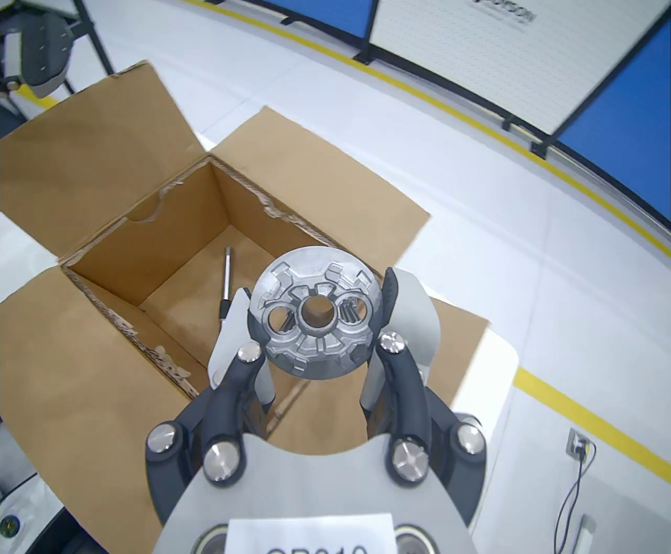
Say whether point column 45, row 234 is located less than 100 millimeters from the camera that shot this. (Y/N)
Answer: N
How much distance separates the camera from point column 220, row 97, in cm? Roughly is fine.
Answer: 147 centimeters
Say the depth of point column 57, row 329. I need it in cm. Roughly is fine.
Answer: 24 centimeters
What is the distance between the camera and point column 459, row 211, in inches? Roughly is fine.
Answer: 55 inches
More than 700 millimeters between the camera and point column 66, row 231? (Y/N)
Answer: N
